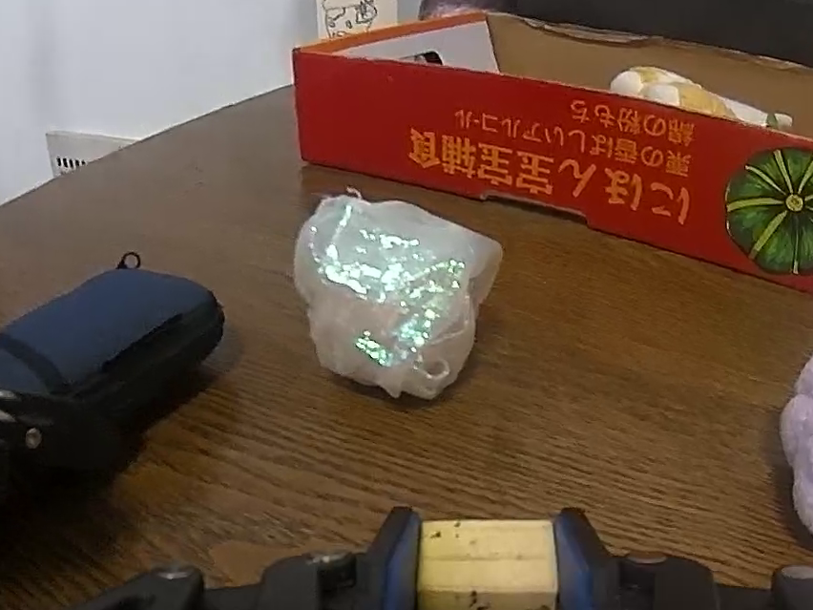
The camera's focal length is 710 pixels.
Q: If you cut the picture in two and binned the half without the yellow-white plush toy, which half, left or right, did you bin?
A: left
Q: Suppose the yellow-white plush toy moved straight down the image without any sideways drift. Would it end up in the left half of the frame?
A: no
